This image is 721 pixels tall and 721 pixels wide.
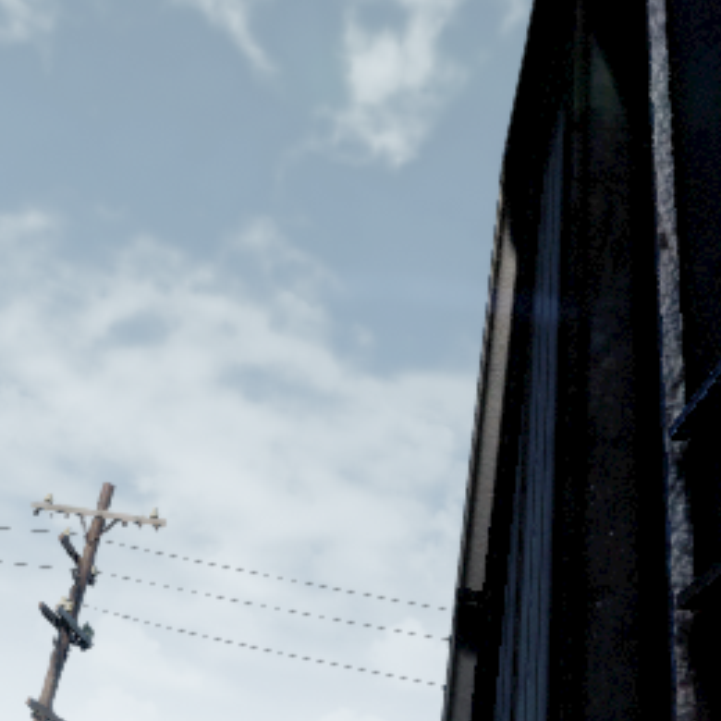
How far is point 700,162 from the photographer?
3918 millimetres

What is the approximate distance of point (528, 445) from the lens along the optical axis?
805 cm

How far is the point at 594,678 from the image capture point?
16.3 ft

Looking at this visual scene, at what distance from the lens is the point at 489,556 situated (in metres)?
8.71

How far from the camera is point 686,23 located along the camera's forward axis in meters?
4.47

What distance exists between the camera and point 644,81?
7.43m

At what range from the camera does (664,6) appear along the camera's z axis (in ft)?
16.2

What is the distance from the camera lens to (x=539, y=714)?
6.03m

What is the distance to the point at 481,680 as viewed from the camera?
27.3 feet
